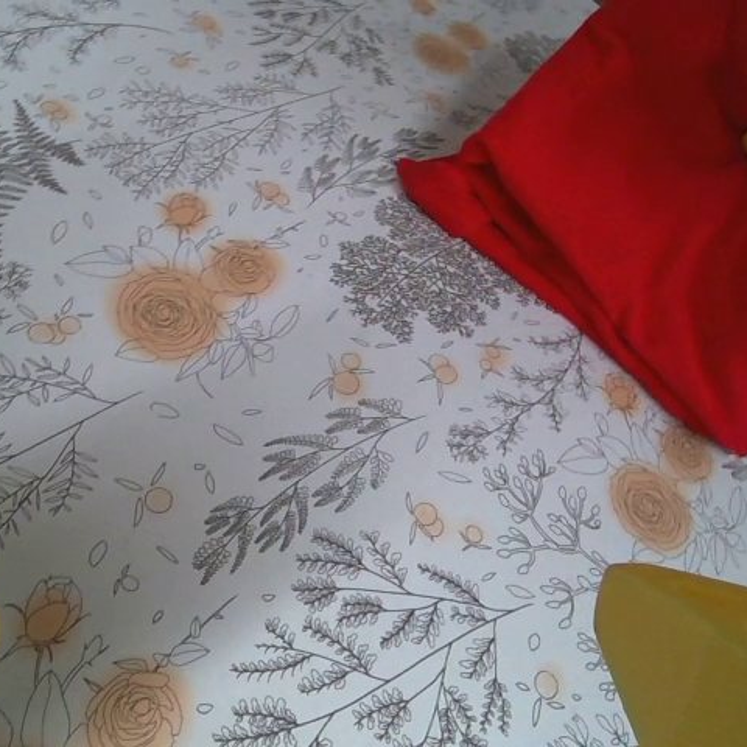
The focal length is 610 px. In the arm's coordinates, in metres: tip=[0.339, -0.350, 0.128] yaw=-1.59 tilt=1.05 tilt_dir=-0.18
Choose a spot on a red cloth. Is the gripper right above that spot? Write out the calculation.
Red cloth: pixel (612, 187)
Spot straight below the gripper: (200, 677)
Offset right in the image ≈ 0.176 m
Offset up in the image ≈ 0.206 m
Image right, in the arm's axes = (cos(yaw), sin(yaw)) = (cos(-1.59), sin(-1.59)) = (-0.019, -1.000)
Image up, in the arm's axes = (-sin(yaw), cos(yaw)) = (1.000, -0.019)
Move = offset right * image right + offset up * image up = 0.176 * (-0.019, -1.000) + 0.206 * (1.000, -0.019) = (0.203, -0.180) m
Goal = tip + move = (0.339, -0.350) + (0.203, -0.180) = (0.542, -0.530) m
Distance to move = sqrt(0.203^2 + (-0.180)^2) = 0.271 m
Lined up (within 0.02 m)? 0.271 >= 0.02, so no
